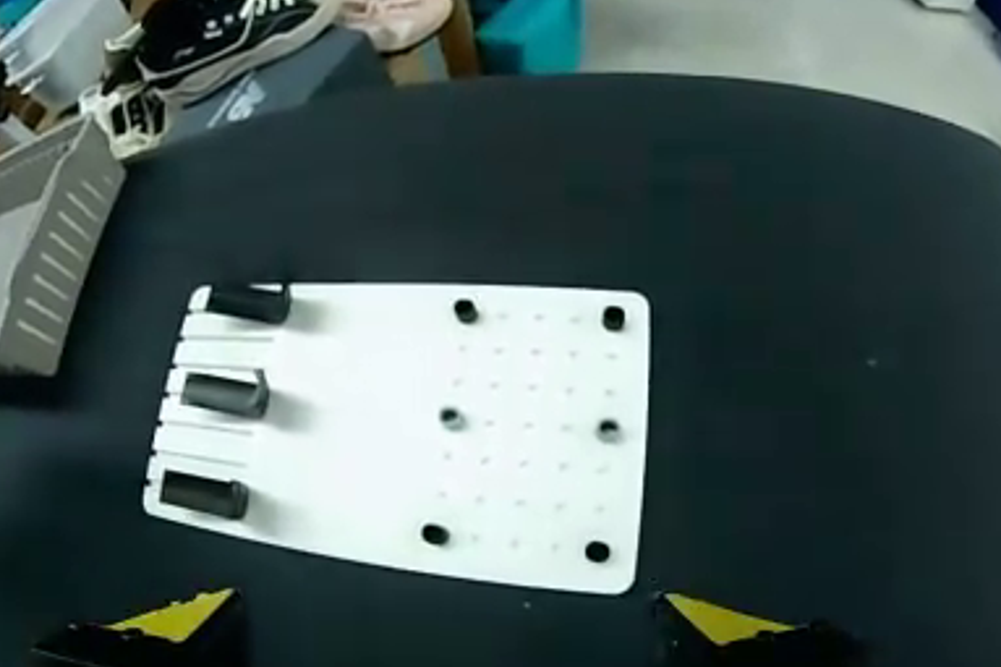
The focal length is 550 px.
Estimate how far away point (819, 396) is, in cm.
25.5
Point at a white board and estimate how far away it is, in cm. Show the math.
Position in the image: (354, 461)
Edges: (387, 566), (412, 285)
Span in pixels = sqrt((412 - 387)^2 + (566 - 285)^2) = 282 px
Real span ≈ 15.9 cm
Distance = focal length * real span / span in pixels = 550 * 15.9 / 282 = 31.0 cm
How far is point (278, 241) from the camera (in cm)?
36.2
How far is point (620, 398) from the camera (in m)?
0.273
